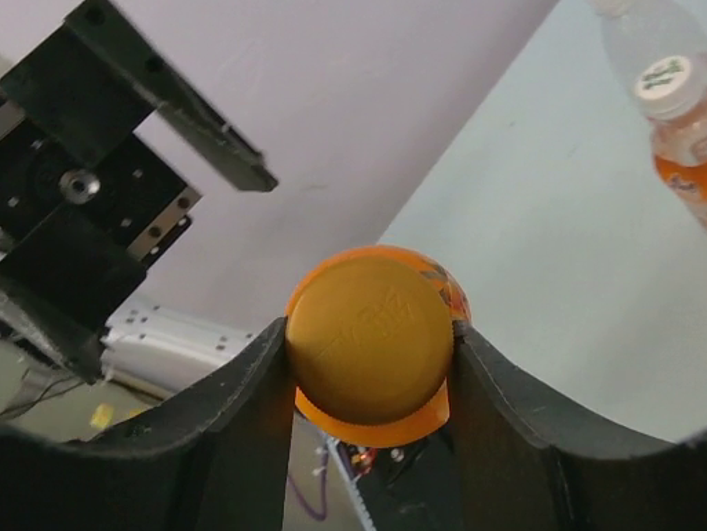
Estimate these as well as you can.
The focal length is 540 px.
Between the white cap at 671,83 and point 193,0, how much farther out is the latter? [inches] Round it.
Just about 17 inches.
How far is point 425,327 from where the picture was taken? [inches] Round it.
5 inches, roughly.
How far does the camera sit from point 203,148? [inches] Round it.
I'd say 9 inches.
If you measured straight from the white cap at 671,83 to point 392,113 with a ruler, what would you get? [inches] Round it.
Estimated: 24 inches.
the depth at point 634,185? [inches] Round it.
Approximately 21 inches.
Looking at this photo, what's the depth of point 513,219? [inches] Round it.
Close to 25 inches.
